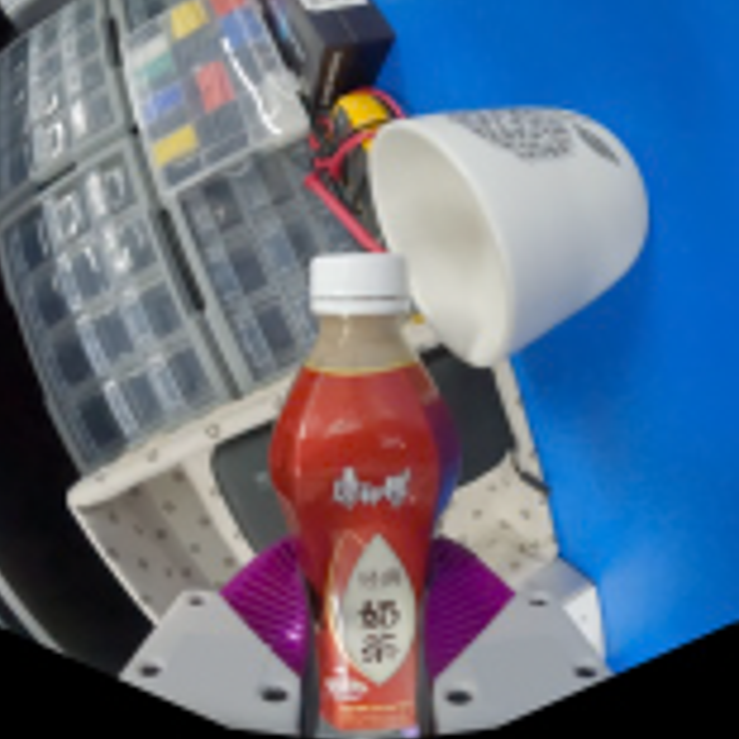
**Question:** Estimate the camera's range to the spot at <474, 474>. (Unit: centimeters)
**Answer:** 31.0 cm.

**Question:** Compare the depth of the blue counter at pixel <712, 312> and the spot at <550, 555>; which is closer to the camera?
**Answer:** That would be the blue counter at pixel <712, 312>.

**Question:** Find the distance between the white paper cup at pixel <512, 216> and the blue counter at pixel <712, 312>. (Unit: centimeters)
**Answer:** It's about 9.6 cm.

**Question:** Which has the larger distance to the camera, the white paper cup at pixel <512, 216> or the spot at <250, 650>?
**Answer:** the white paper cup at pixel <512, 216>

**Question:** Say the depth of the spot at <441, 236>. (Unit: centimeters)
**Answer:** 16.0 cm or so.

